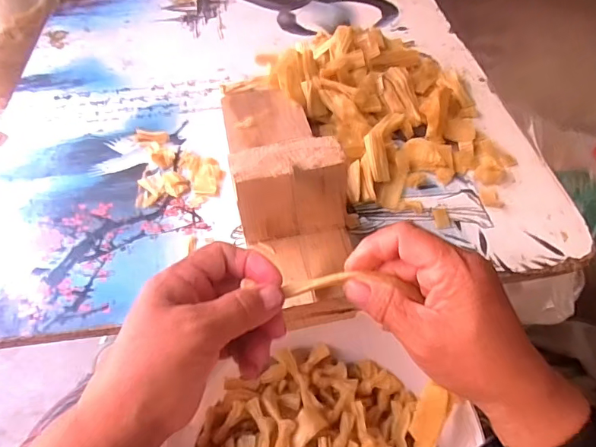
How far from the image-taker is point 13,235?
0.429 metres

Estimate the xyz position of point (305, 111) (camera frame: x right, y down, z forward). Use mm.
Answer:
(8, -119, 489)

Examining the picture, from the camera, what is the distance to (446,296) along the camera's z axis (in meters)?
0.250

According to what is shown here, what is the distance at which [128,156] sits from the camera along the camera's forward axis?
0.497 metres

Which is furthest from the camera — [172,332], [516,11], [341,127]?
[516,11]

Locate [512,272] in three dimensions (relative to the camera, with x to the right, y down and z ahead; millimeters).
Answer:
(180, 41, 387)

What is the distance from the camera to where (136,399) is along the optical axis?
0.719 feet

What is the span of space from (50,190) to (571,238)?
1.636 feet

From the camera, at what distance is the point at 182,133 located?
0.519m

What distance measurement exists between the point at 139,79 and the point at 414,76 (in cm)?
34.3

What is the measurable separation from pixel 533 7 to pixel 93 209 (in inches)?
72.78

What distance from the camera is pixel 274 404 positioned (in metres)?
0.533

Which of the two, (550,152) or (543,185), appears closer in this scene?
(543,185)

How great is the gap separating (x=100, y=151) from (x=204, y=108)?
0.126 meters

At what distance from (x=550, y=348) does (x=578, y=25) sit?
4.416 ft

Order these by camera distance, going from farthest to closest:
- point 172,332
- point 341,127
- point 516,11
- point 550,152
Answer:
point 516,11 > point 550,152 > point 341,127 > point 172,332

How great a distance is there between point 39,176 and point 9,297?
146 mm

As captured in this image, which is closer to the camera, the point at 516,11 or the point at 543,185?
the point at 543,185

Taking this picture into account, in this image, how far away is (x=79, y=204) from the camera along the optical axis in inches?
17.92

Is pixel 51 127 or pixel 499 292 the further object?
pixel 51 127

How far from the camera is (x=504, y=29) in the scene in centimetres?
165.2

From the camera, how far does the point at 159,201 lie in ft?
1.489

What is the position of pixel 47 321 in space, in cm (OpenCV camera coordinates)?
(-20.4, 8.0, 37.5)
